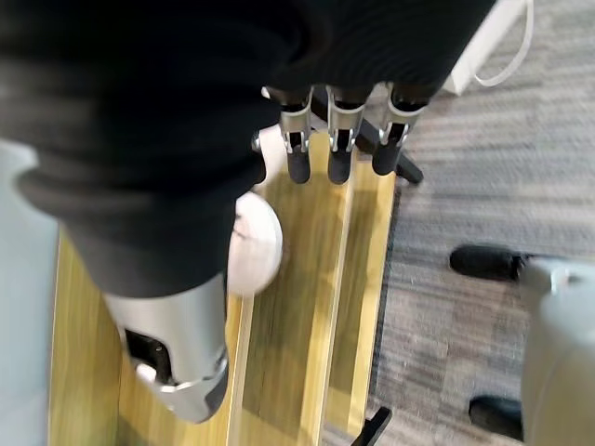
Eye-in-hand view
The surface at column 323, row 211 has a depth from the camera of 40.9 centimetres.
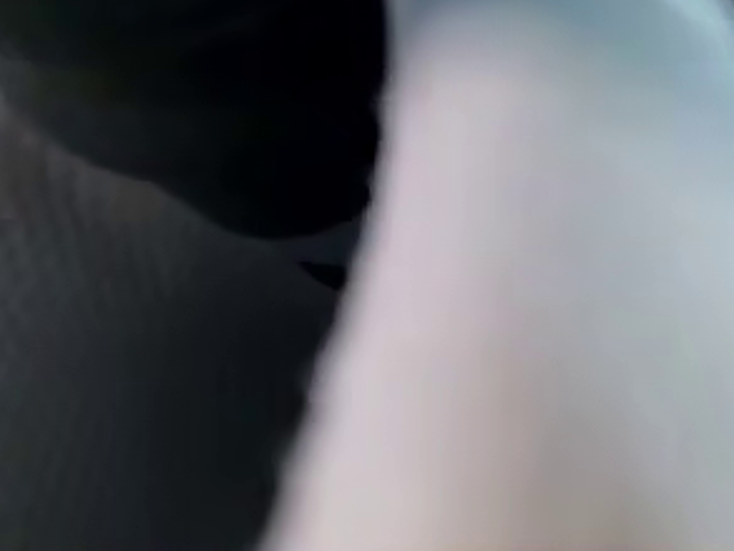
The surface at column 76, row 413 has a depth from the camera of 7.0 centimetres.
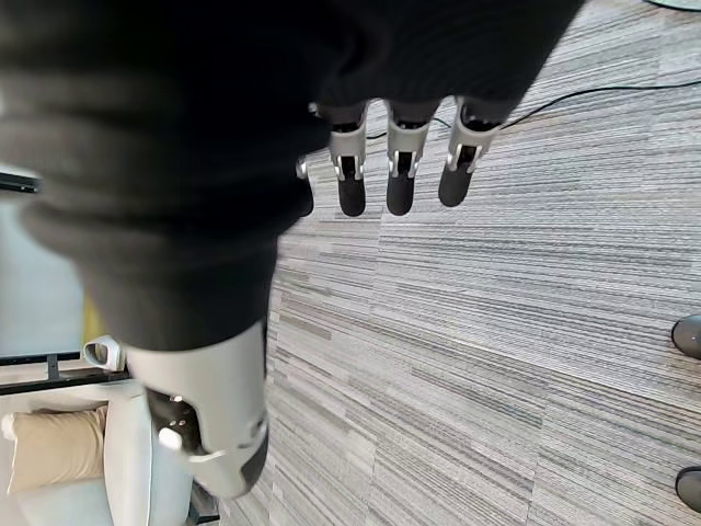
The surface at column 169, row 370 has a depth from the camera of 6.1 centimetres.
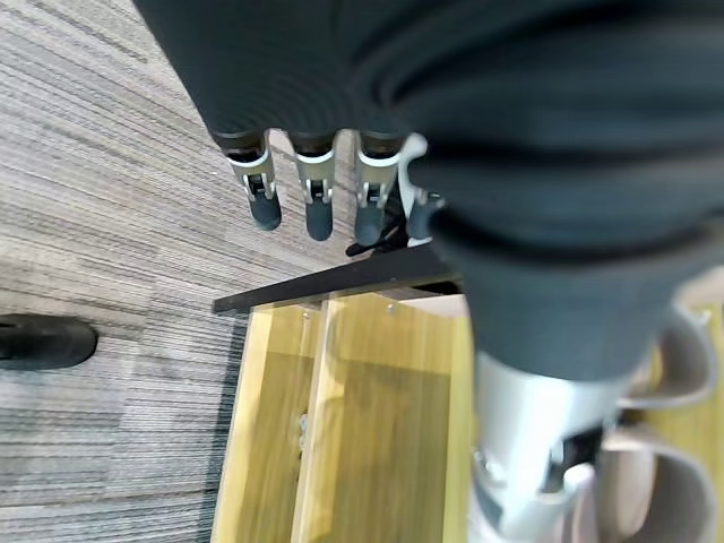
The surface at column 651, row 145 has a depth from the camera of 3.9 centimetres.
